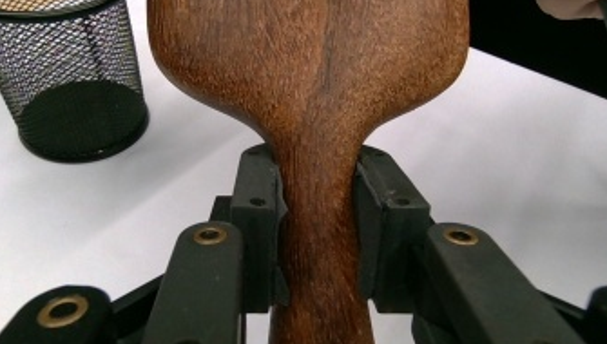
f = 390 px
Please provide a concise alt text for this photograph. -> A robotic gripper holds the narrow part of a brown wooden object above a white surface, with a mesh container nearby.
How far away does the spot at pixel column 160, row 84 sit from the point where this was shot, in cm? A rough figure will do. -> 31
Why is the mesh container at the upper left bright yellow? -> The mesh container is not bright yellow; it is black.
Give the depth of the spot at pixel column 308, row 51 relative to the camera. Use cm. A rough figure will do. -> 10
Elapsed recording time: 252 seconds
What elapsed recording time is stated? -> 252 seconds
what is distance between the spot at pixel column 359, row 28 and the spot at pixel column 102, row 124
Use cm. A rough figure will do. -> 19
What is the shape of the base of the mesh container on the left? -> Round
